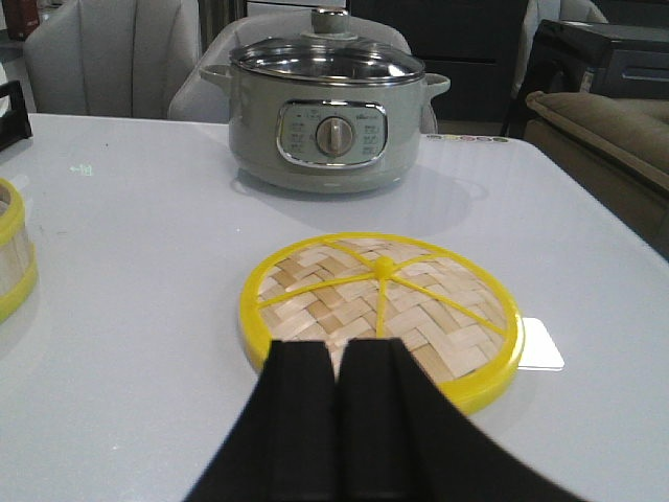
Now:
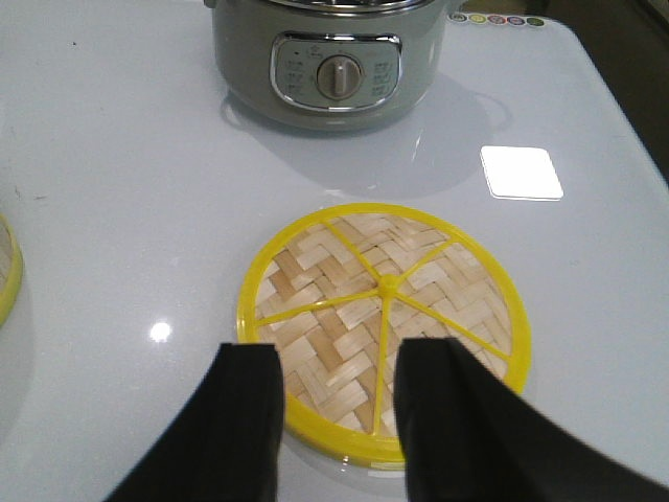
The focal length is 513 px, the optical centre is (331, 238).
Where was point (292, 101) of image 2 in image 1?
[294, 160]
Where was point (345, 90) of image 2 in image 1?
[340, 146]
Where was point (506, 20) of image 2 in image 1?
[475, 138]
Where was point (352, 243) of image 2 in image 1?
[350, 249]
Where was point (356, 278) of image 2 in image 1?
[354, 268]
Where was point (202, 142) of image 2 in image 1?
[212, 202]
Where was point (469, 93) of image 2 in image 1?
[449, 178]
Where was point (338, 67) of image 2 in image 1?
[333, 126]
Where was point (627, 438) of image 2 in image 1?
[637, 407]
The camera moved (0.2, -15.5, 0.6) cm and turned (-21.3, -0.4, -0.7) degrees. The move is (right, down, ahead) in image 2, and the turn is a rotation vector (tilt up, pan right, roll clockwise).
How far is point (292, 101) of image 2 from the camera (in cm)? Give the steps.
Same point in image 1: (294, 160)
Lens distortion: small
Corrected for the turn = (294, 160) rotated by (21.3, 0.4, 0.7) degrees = (295, -58)
Disparity in y = -58 - 101 = -159 px
Pixels from centre = -58 - 238 = -296 px
Depth = (focal length * move down - pixels from centre * move ahead) / disparity = (513 * (-15.5) - (-296) * 0.6) / (-159) = (-7951.5 - (-177.6)) / (-159) = -7773.9 / (-159) = 48.9 cm
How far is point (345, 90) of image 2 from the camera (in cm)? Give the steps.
Same point in image 1: (340, 146)
Lens distortion: small
Corrected for the turn = (340, 146) rotated by (21.3, 0.4, 0.7) degrees = (348, -76)
Disparity in y = -76 - 90 = -166 px
Pixels from centre = -76 - 238 = -314 px
Depth = (focal length * move down - pixels from centre * move ahead) / disparity = (513 * (-15.5) - (-314) * 0.6) / (-166) = (-7951.5 - (-188.4)) / (-166) = -7763.1 / (-166) = 46.8 cm
